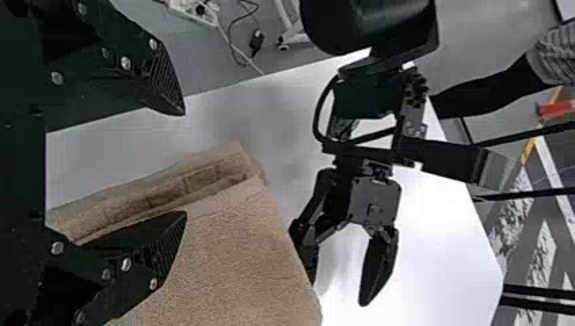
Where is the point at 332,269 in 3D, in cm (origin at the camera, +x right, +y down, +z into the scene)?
(5.2, 13.8, 37.7)

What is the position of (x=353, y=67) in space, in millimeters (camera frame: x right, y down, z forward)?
(63, -97, 301)

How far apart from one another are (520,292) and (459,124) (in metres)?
1.599

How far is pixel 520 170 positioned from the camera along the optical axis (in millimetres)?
3515

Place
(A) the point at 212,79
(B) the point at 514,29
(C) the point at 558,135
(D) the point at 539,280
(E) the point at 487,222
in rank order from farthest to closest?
(C) the point at 558,135, (B) the point at 514,29, (D) the point at 539,280, (E) the point at 487,222, (A) the point at 212,79

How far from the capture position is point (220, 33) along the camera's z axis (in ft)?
4.316

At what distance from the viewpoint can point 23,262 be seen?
3.55 inches

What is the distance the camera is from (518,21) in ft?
13.038

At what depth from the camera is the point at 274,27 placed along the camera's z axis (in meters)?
1.525

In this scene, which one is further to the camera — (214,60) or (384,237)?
(214,60)

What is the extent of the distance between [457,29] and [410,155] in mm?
3243

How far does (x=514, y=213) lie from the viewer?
3.082 metres

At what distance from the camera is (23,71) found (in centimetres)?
9.1

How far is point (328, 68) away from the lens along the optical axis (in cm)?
45.9

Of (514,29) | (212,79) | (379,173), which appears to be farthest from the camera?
(514,29)

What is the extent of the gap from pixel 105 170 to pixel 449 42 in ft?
10.033

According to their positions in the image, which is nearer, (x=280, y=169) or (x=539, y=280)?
(x=280, y=169)

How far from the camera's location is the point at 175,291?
231mm

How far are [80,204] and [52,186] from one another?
28 millimetres

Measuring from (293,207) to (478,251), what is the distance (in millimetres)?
495

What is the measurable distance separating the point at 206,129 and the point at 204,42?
1.093 meters

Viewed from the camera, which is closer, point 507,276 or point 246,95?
point 246,95

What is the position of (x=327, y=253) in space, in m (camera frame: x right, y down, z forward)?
(0.045, 0.117, 0.377)
